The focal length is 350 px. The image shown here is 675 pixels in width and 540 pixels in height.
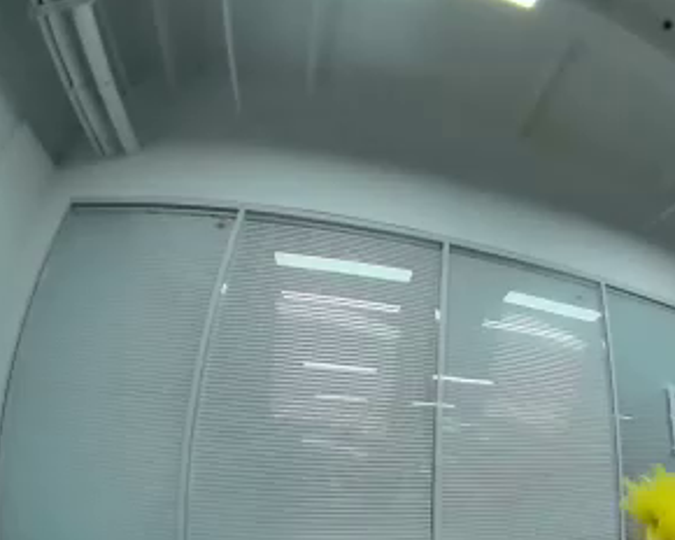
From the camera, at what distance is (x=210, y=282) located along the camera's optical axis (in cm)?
172.8

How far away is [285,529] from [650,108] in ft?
10.65

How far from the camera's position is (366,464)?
4.272 ft

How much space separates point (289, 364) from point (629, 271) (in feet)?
7.10

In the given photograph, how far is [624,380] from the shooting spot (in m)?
1.44

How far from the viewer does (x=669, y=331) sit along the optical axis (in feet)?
5.29

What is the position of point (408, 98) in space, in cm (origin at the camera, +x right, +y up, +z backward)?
(40.5, 117.8, -245.2)

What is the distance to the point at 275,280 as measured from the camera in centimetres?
174.1

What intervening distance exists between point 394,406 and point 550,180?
186.8cm

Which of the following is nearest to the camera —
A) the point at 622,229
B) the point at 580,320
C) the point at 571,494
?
the point at 571,494

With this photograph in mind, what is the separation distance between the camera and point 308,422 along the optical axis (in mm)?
1401

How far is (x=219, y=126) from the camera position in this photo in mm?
2257

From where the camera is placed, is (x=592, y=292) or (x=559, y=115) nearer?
(x=592, y=292)

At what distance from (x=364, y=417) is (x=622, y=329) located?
5.301 ft

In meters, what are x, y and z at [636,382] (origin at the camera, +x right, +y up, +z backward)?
(1.659, -0.545, -1.427)

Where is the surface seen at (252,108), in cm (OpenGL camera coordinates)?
(-54.7, 98.7, -233.6)

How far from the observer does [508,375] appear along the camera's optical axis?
1480 millimetres

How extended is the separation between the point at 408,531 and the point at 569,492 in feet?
2.68

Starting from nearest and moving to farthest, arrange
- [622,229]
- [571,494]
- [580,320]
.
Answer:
[571,494], [580,320], [622,229]

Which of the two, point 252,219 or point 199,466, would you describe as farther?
point 252,219

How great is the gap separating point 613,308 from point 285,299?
1844mm

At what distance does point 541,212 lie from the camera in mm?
2017

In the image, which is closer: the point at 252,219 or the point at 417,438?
the point at 417,438
